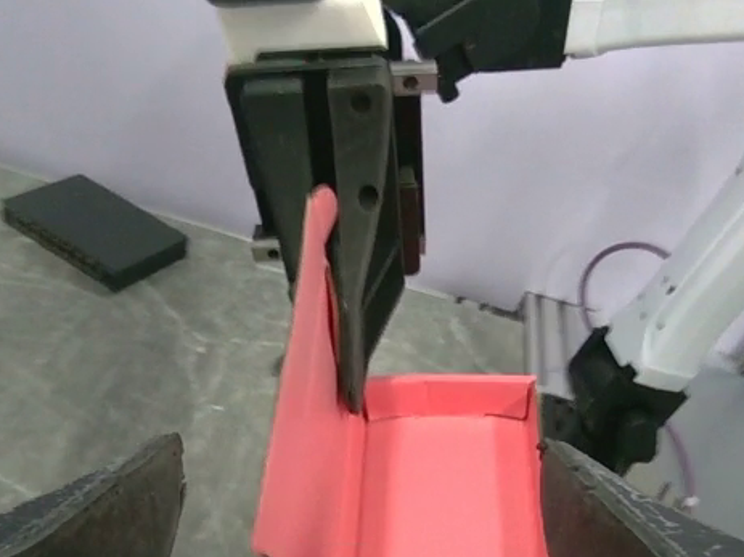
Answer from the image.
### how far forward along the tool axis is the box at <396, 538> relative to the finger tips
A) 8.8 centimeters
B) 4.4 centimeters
B)

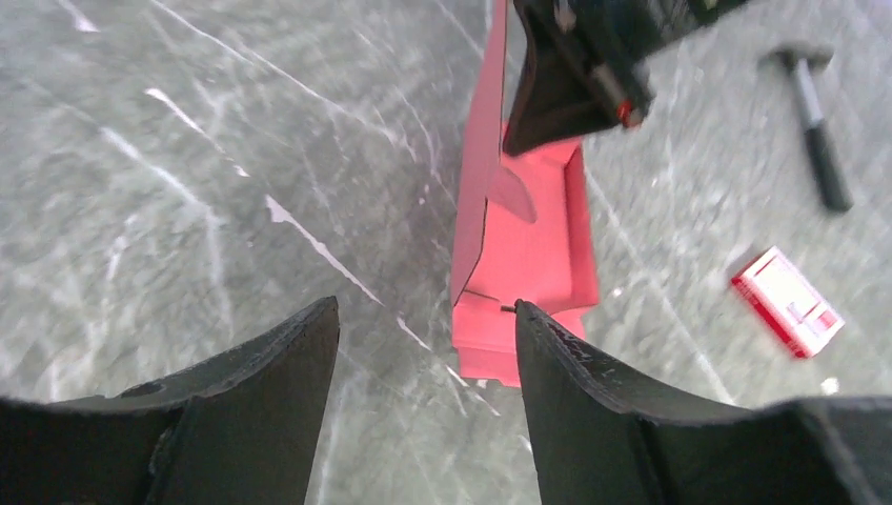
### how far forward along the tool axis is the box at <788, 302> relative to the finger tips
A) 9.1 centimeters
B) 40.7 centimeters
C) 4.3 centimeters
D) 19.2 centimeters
A)

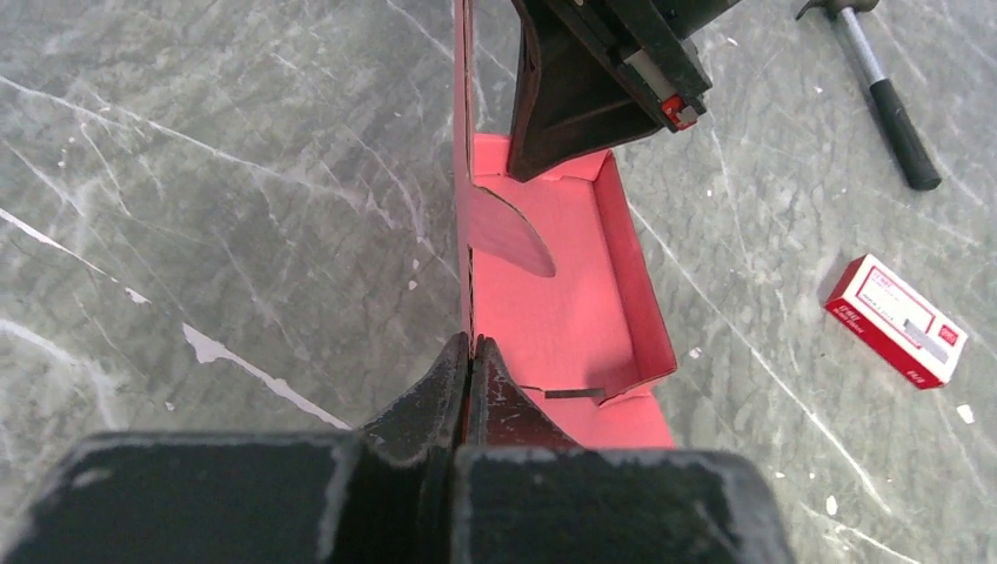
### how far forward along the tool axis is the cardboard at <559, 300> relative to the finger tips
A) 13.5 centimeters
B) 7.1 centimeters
B)

